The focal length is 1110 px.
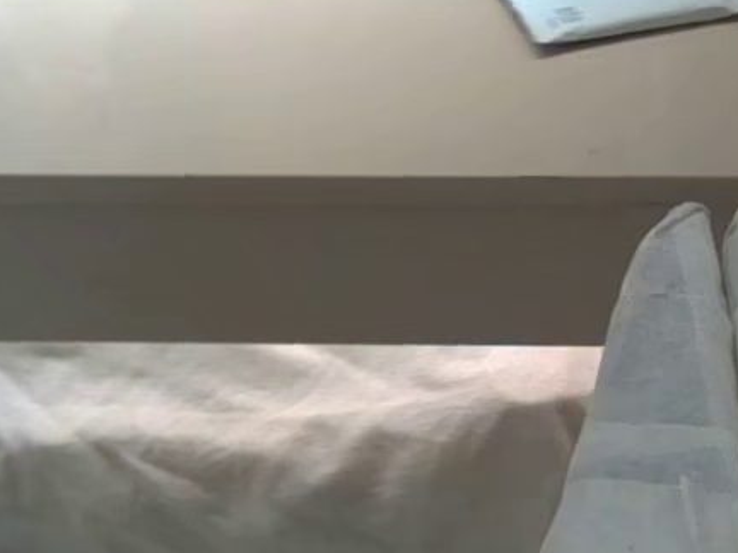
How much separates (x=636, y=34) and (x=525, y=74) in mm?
65

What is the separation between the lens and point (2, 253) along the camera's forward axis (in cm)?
53.4

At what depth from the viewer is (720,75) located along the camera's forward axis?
0.498m

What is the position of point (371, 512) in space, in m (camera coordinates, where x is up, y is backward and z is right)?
(-0.161, -0.776, 0.004)

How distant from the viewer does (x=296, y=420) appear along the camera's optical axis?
0.801 metres

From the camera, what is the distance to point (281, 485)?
0.791 metres

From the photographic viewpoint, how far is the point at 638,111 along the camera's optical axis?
18.90 inches

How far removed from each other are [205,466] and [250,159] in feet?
1.216

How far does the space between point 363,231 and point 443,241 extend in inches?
1.35

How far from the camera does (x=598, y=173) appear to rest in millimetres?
449

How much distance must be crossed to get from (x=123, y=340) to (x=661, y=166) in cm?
26.8

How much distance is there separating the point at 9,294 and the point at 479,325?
0.212 meters

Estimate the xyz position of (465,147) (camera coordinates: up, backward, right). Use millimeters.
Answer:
(55, -475, 42)

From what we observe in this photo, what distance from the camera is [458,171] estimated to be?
46.2 centimetres

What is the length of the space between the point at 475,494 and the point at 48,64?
0.371m

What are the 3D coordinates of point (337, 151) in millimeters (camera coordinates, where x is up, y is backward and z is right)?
(53, -488, -11)

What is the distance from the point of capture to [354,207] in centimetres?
48.1

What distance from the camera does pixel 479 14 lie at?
1.878 feet
